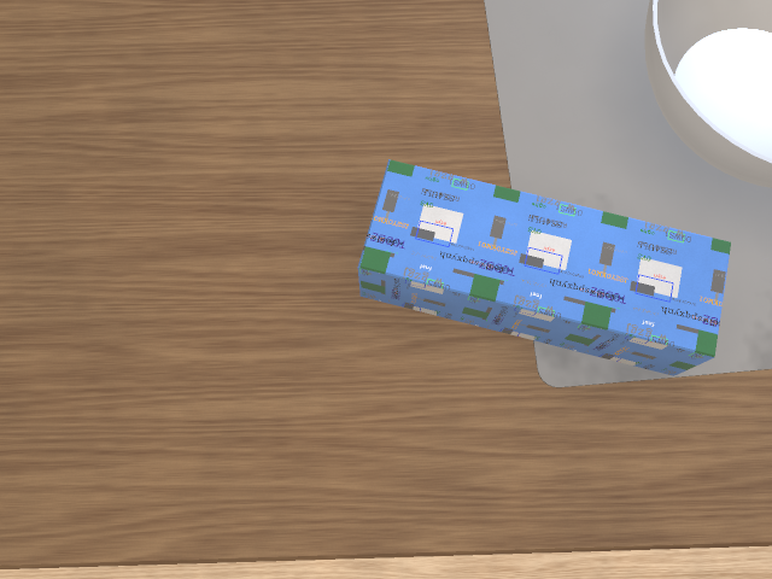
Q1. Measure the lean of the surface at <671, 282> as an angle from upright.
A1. 90°

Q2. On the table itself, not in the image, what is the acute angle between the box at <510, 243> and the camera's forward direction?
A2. 77°

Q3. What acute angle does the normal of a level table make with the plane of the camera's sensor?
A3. 74°

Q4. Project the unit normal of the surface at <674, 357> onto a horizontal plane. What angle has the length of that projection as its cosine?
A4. 0°

